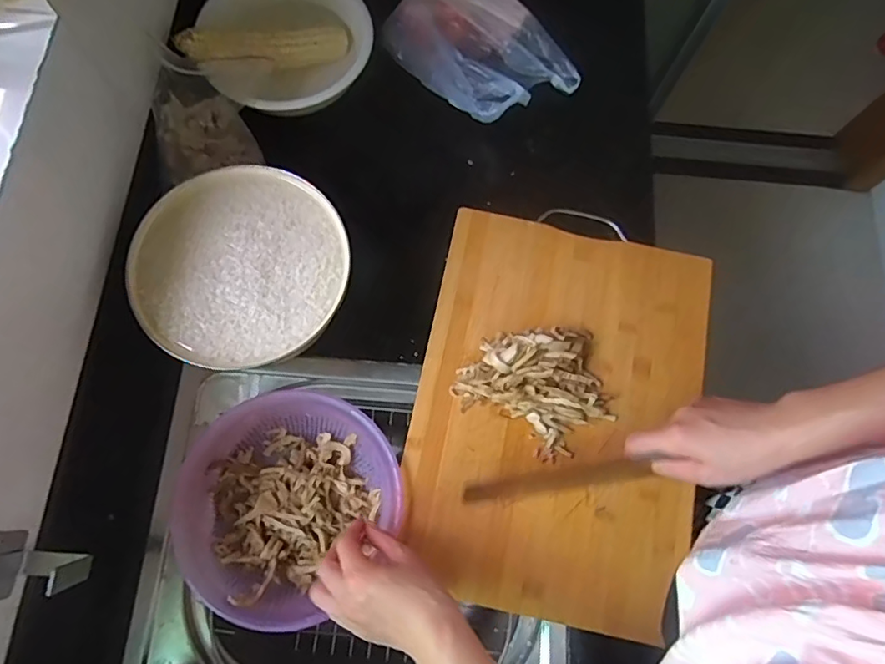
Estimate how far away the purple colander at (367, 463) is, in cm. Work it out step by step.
Edges: (286, 390), (286, 633)
Actual span ≈ 23.7 cm
Span in the image = 633 - 390 = 243 px
Focal length ≈ 550 px
Depth = focal length * actual span / span in the image = 550 * 23.7 / 243 = 53.6 cm
